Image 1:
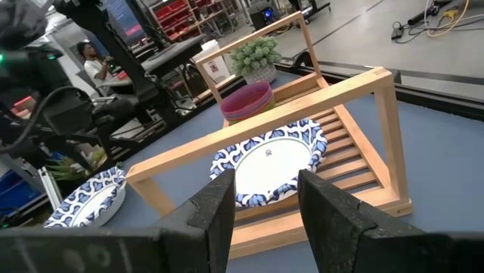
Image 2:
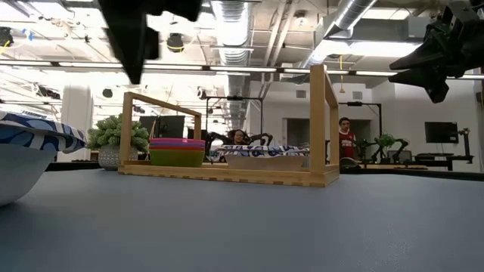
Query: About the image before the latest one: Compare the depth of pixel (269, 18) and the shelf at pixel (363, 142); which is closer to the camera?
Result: the shelf at pixel (363, 142)
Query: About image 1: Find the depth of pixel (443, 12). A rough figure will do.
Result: 274 centimeters.
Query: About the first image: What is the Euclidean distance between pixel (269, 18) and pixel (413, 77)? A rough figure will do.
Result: ~350 centimeters
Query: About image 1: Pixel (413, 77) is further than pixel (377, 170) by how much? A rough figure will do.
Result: 179 centimeters, approximately.
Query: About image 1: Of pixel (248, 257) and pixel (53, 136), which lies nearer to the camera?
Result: Pixel (248, 257) is closer to the camera.
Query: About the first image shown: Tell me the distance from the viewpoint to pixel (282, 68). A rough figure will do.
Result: It's about 78 centimeters away.
